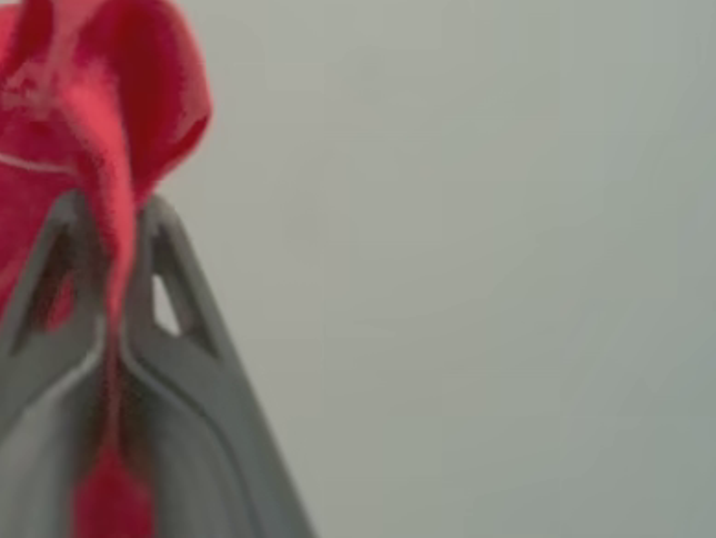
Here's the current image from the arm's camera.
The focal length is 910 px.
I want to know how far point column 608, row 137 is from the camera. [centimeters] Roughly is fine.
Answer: 49 centimeters
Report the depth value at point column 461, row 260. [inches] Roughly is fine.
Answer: 19 inches
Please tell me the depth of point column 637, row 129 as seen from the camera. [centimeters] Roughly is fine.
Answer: 49 centimeters
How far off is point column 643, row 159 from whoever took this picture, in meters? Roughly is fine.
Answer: 0.50 meters
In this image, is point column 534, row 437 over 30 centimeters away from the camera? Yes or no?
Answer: yes
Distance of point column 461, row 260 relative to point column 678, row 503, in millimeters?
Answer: 167 millimeters
